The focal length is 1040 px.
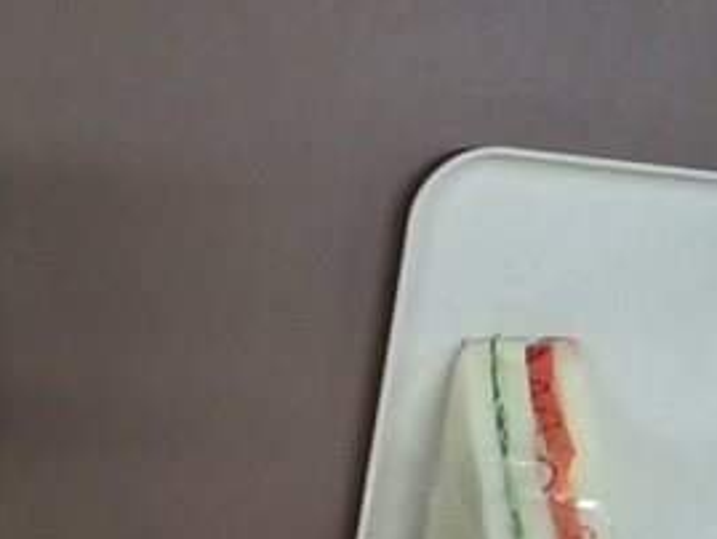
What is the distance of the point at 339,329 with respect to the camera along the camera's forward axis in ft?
1.470

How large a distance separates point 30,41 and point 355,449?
0.222 metres

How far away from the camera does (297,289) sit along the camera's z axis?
1.449 feet

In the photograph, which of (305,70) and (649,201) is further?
(649,201)

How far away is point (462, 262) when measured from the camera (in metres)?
0.447

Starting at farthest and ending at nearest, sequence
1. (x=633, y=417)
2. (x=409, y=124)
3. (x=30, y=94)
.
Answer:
(x=633, y=417), (x=409, y=124), (x=30, y=94)

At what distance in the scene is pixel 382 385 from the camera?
0.448 m

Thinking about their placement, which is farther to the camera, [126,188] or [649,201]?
[649,201]

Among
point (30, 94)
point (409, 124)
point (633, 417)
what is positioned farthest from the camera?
point (633, 417)

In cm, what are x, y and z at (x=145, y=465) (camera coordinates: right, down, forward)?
(-9.4, 8.7, 44.6)

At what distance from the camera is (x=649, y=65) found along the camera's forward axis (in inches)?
17.54

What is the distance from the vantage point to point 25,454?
43.6 centimetres

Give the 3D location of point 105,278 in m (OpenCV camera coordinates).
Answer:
(-0.107, 0.004, 0.428)

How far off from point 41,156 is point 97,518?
0.534ft

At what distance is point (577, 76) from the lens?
1.450 feet

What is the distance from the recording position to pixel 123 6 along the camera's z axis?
1.340 ft

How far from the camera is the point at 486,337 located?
0.456 m

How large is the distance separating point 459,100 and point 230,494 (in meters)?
0.195

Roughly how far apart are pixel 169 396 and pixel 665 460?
218mm

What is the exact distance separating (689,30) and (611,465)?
0.606ft

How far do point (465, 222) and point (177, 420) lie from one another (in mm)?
148

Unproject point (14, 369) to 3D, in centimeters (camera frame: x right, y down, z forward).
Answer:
(-14.8, 4.3, 42.9)
